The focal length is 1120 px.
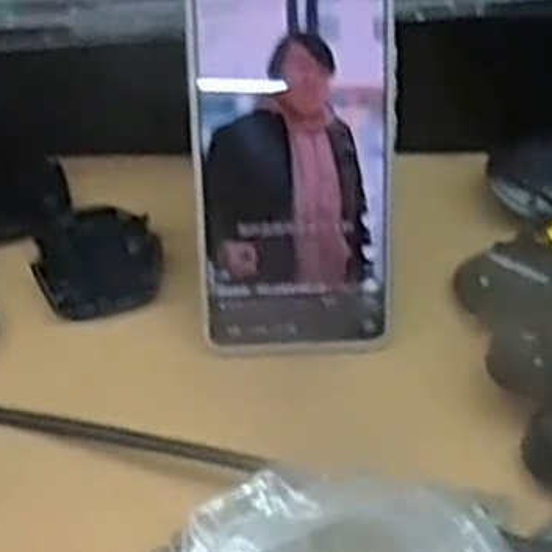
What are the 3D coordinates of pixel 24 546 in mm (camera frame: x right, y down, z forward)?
(-92, 98, 420)

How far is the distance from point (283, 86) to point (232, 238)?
0.065 m

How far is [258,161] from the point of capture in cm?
44.2

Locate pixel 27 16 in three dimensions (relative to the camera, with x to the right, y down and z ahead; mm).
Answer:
(-97, -102, 440)

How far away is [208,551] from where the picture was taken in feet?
1.258

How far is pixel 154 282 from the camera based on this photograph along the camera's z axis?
0.494 metres

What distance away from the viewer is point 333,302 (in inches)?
18.25

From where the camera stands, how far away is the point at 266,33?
0.423m

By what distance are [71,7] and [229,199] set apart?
98mm

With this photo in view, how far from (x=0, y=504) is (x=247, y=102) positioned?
178 mm

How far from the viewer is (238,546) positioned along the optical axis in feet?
1.255

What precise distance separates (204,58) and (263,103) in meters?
0.029

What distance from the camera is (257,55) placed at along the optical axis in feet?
1.396

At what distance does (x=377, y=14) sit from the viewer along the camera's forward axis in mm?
421

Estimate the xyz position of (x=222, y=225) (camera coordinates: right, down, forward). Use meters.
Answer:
(-0.021, -0.020, 0.451)

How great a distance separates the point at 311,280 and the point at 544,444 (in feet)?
0.370

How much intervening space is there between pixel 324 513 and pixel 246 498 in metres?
0.029

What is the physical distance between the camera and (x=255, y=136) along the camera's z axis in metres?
0.439
